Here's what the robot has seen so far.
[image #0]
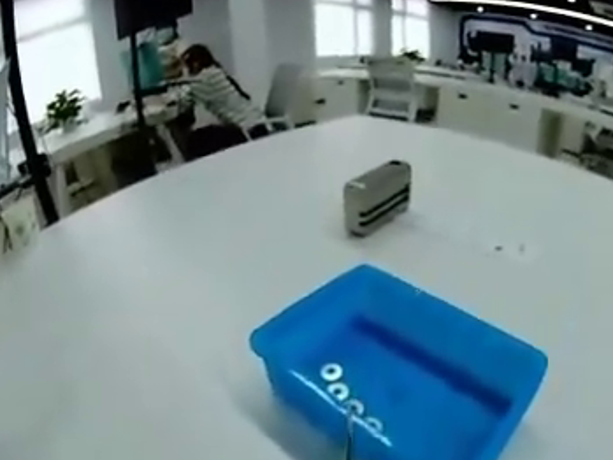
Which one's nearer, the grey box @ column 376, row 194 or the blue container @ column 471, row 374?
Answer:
the blue container
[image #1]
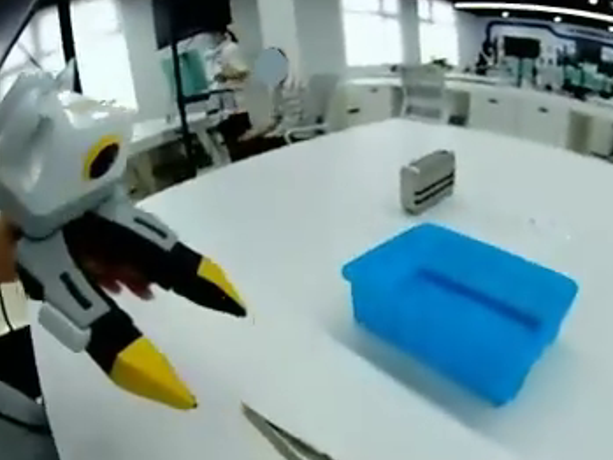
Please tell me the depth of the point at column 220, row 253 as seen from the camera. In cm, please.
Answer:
~46.7 cm
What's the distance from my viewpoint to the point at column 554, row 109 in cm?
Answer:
~202.1 cm
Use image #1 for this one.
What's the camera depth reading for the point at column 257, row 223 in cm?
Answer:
~53.3 cm
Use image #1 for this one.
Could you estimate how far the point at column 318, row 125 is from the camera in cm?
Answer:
~239.1 cm
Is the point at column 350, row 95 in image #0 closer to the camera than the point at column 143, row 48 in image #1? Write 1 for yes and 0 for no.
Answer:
1
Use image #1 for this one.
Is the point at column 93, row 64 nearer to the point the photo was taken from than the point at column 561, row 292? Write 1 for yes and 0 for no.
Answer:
0
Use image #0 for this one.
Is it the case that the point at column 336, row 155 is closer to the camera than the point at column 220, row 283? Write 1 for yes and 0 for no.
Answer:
0
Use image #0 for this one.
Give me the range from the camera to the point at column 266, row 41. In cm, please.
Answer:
~375.3 cm
